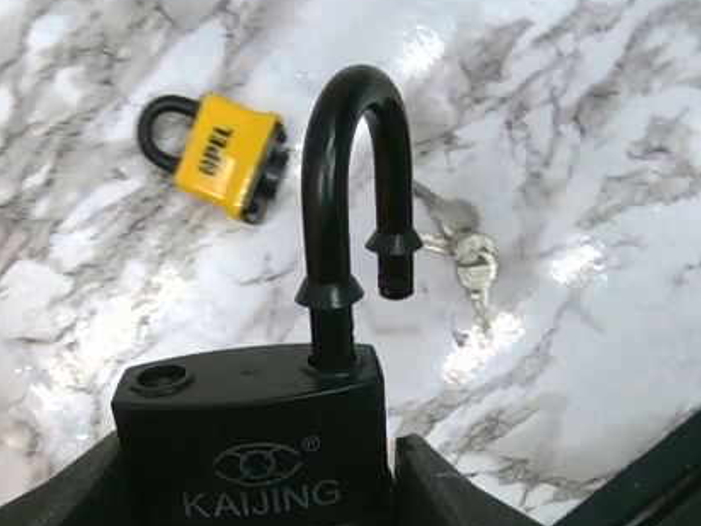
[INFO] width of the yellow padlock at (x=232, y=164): 43 mm
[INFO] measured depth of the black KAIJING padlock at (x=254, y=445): 125 mm
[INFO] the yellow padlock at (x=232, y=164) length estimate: 70 mm
